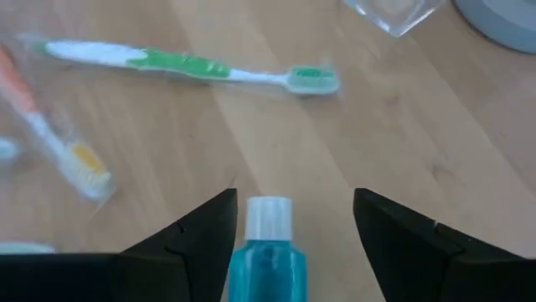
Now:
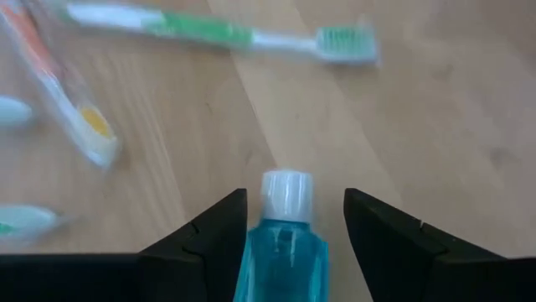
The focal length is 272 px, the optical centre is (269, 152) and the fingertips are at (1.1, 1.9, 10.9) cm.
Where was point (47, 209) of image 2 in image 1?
[46, 244]
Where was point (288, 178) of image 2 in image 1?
[271, 202]
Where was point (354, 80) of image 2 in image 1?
[320, 108]
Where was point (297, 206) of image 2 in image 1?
[279, 227]
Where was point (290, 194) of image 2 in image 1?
[272, 217]
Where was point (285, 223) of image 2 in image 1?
[269, 242]
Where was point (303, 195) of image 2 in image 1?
[284, 217]
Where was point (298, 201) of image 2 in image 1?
[279, 223]
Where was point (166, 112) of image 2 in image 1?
[153, 145]
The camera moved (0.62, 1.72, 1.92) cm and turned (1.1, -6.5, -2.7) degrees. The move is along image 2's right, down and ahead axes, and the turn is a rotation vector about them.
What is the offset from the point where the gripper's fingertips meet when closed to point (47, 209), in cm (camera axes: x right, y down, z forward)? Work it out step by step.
In image 1: (46, 244)
Lens distortion: small
Without the rotation = (46, 244) rotated by (-1.1, 6.5, 2.7) degrees = (89, 233)
Disparity in x = 89 - 47 = 42 px
Pixels from centre = 89 - 269 = -180 px
Depth = (focal length * move right - pixels from centre * move ahead) / disparity = (272 * 0.62 - (-180) * 1.92) / 42 = (168.64 - (-345.6)) / 42 = 514.24 / 42 = 12.2 cm
Right of the camera ~ -10.1 cm
Down from the camera ~ 2.6 cm
From the fingertips = (right, down, depth) - fingertips = (-10.1, 2.6, 12.2) - (1.1, 1.9, 10.9) = (-11.2, 0.7, 1.3) cm
Between the fingers? no
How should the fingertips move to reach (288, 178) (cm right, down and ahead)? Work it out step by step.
In image 1: (271, 202)
Lens distortion: small
Without the rotation = (271, 202) rotated by (-1.1, 6.5, 2.7) degrees = (300, 209)
Disparity in y = 209 - 178 = 31 px
Pixels from centre = 209 - 152 = 57 px
Depth = (focal length * move down - pixels from centre * move ahead) / disparity = (272 * 1.72 - 57 * 1.92) / 31 = (467.84 - 109.44) / 31 = 358.4 / 31 = 11.6 cm
Right of the camera = (x - centre x) * depth / focal length = (288 - 269) * 11.6 / 272 = 0.8 cm
Down from the camera = (y - centre y) * depth / focal length = (178 - 152) * 11.6 / 272 = 1.1 cm
From the fingertips = (right, down, depth) - fingertips = (0.8, 1.1, 11.6) - (1.1, 1.9, 10.9) = (-0.3, -0.8, 0.7) cm
Between the fingers? maybe
